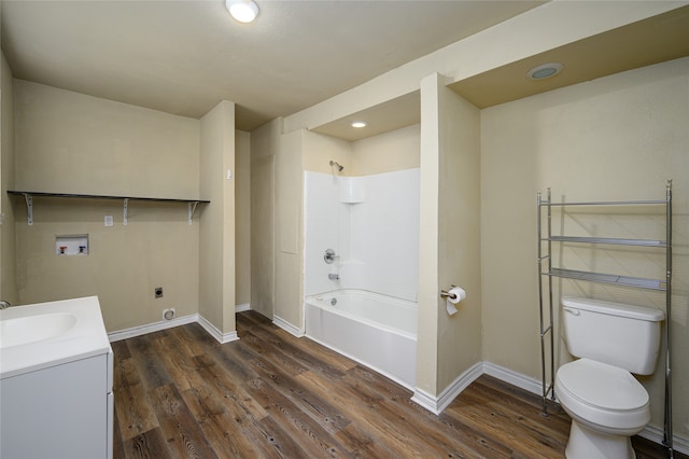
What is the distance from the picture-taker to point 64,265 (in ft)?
9.01

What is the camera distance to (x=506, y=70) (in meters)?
1.84

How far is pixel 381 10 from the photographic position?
168cm

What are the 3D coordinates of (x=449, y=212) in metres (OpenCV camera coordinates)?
(0.75, -0.12, 2.09)

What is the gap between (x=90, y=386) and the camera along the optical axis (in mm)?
1109

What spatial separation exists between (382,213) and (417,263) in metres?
0.68

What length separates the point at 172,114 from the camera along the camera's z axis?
3.34 m

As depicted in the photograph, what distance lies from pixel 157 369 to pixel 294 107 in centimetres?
277

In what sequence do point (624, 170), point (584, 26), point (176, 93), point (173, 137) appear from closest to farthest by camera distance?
point (584, 26) < point (624, 170) < point (176, 93) < point (173, 137)

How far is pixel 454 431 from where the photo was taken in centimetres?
179

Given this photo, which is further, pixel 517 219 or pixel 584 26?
pixel 517 219

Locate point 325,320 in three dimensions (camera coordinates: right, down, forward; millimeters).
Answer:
(-189, 911, 2930)

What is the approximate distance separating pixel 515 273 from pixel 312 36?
2.27m

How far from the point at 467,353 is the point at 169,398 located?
2270 millimetres

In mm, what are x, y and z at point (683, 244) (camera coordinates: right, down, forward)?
(1927, 83, 1664)

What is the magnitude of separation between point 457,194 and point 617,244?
39.0 inches

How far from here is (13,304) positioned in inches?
91.8

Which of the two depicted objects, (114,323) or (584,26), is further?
(114,323)

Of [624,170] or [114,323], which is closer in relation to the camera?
[624,170]

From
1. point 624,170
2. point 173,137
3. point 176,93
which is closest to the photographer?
point 624,170

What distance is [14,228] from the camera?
96.9 inches

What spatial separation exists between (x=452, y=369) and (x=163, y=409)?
2.04m

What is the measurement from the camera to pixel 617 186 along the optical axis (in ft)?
6.11
